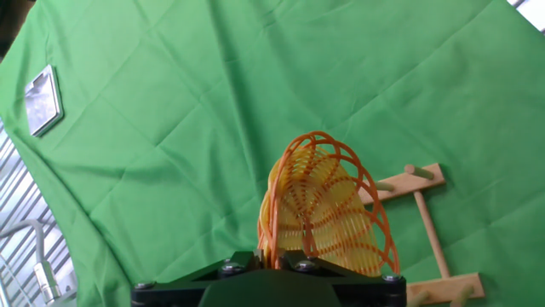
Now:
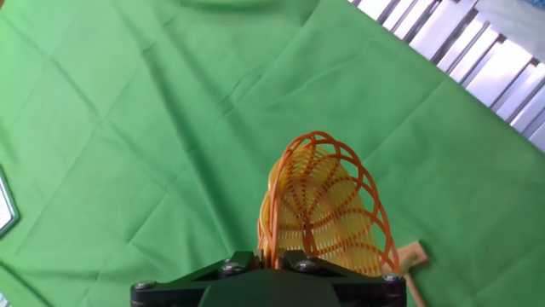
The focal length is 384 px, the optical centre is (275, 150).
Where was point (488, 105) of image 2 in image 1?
[539, 28]
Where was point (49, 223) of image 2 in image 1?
[89, 123]
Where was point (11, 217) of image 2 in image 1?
[56, 113]
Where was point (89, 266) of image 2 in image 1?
[118, 165]
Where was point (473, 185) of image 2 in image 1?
[507, 111]
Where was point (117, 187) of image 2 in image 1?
[155, 93]
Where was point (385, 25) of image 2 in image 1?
out of view
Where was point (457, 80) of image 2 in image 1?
[510, 1]
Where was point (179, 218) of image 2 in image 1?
[206, 126]
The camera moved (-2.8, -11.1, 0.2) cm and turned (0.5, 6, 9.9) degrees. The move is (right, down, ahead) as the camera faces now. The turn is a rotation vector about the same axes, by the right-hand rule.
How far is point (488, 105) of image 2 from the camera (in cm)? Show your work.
In image 1: (539, 28)
Lens distortion: small
Without the rotation = (539, 28) rotated by (-0.5, -6, -9.9) degrees = (461, 1)
Disparity in y = 1 - 105 = -104 px
Pixels from centre = 1 - 150 = -149 px
Depth = (focal length * move down - pixels from centre * move ahead) / disparity = (384 * (-11.1) - (-149) * 0.2) / (-104) = (-4262.4 - (-29.8)) / (-104) = -4232.6 / (-104) = 40.7 cm
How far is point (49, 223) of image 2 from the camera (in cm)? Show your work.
In image 1: (89, 123)
Lens distortion: small
Without the rotation = (89, 123) rotated by (-0.5, -6, -9.9) degrees = (35, 163)
Disparity in y = 163 - 223 = -60 px
Pixels from centre = 163 - 150 = 13 px
Depth = (focal length * move down - pixels from centre * move ahead) / disparity = (384 * (-11.1) - 13 * 0.2) / (-60) = (-4262.4 - 2.6) / (-60) = -4265 / (-60) = 71.1 cm
